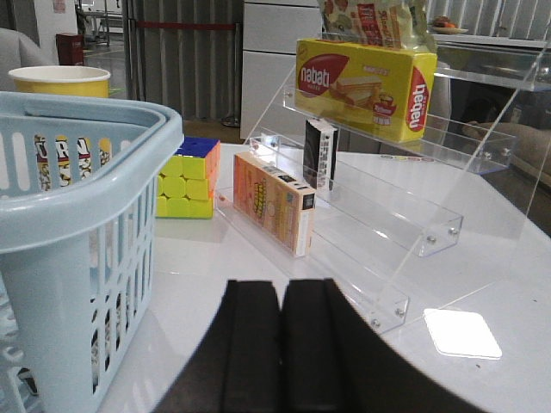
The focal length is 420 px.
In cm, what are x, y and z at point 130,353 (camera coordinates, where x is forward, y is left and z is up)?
(35.7, 12.5, -13.1)

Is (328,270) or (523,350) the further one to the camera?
(328,270)

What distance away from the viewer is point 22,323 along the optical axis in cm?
21.7

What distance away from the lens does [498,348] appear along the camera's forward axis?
1.250ft

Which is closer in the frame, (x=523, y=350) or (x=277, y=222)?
(x=523, y=350)

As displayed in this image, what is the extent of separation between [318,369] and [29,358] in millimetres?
211

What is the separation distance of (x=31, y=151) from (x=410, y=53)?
38.9cm

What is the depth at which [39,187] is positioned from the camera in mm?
412

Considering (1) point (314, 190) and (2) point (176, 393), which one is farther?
(1) point (314, 190)

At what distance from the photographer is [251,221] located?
0.584 metres

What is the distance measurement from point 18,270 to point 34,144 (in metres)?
0.237

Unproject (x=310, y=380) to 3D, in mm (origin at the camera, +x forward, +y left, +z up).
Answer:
(78, -6, -34)

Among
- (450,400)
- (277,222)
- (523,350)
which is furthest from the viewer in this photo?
(277,222)

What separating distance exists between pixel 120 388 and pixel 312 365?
296 mm

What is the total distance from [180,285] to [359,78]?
316 millimetres

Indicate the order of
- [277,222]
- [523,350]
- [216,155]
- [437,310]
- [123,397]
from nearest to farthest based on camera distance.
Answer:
[123,397]
[523,350]
[437,310]
[277,222]
[216,155]

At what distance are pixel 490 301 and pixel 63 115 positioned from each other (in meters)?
0.459

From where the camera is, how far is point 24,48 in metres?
1.471

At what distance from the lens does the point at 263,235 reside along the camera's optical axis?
0.547 m

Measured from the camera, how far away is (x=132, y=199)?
0.748 ft

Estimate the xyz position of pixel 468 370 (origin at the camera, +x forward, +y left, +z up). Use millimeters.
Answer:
(359, -160, -146)

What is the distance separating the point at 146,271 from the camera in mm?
371

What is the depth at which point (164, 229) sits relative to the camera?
0.560 metres
